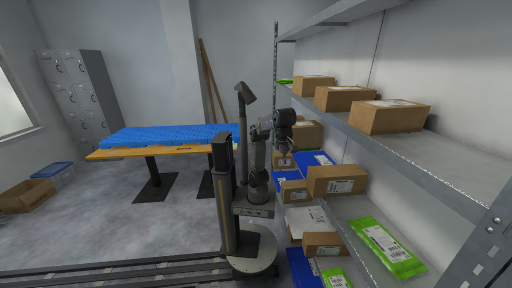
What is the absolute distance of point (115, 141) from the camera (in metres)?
2.09

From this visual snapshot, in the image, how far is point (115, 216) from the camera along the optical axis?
2111mm

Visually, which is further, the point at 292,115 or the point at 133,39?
the point at 133,39

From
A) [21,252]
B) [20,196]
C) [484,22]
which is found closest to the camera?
[484,22]

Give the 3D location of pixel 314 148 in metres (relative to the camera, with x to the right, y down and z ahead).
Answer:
(0.468, 0.036, 1.451)

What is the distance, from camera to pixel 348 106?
853mm

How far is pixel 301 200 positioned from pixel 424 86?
3.743 ft

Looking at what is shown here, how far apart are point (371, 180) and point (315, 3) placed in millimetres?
3182

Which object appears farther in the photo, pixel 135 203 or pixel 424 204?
pixel 135 203

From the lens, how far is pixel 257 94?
135.76 inches

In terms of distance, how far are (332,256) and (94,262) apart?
2.02 meters

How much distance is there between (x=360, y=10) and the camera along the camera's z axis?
802 mm

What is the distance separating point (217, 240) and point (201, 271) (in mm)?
303

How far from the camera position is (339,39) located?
114.7 cm

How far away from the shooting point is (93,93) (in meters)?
2.78

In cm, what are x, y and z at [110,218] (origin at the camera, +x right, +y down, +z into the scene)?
(-167.3, 85.6, 208.5)

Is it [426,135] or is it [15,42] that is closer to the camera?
[426,135]

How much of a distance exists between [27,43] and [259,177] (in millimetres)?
3904

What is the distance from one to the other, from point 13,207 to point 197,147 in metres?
2.28

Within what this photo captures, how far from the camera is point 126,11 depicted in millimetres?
2755

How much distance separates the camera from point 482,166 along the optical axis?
0.42 m

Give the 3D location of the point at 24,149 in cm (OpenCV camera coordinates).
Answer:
(-314.7, 7.5, 246.5)

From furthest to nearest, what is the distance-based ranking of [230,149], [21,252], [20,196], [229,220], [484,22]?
1. [20,196]
2. [21,252]
3. [229,220]
4. [230,149]
5. [484,22]
